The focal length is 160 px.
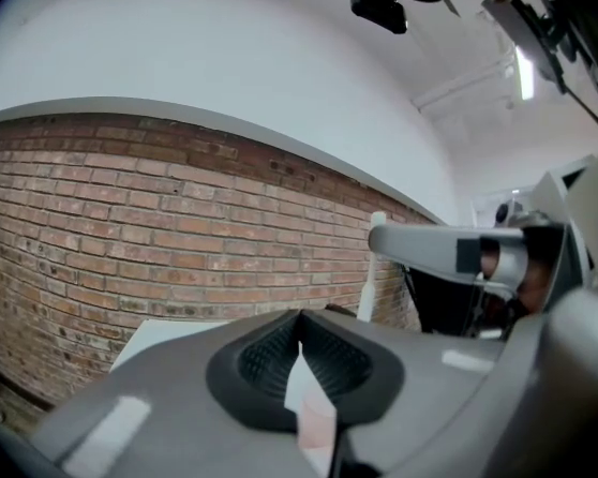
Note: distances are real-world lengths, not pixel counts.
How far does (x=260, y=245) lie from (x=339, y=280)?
0.415 m

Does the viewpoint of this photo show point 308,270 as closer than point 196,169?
No

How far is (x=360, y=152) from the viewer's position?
2.212 ft

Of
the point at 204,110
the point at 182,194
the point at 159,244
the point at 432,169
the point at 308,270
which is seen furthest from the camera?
the point at 432,169

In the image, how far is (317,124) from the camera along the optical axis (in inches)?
21.64

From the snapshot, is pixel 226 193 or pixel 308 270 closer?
pixel 226 193

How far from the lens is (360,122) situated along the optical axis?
2.282 feet

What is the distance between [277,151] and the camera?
60.3 centimetres

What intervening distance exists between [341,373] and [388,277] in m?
1.080

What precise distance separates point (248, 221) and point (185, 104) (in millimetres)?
425

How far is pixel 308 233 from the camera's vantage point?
26.49 inches

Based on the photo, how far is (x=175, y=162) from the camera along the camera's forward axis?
41.9 cm

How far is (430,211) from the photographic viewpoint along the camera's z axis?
44.27 inches

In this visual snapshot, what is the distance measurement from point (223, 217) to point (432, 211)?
1545 millimetres

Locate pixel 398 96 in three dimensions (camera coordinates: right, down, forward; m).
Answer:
(0.933, -1.294, 1.044)

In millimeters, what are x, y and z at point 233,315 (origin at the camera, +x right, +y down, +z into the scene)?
(-228, 271, 515)

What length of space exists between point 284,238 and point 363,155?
0.540 m

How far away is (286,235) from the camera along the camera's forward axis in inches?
24.58

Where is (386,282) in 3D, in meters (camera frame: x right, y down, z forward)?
(0.562, 0.284, 0.963)

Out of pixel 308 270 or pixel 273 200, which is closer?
pixel 273 200

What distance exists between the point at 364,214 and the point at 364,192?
0.436ft

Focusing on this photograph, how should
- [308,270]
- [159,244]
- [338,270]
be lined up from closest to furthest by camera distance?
[159,244], [308,270], [338,270]

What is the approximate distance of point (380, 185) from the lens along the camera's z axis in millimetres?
803
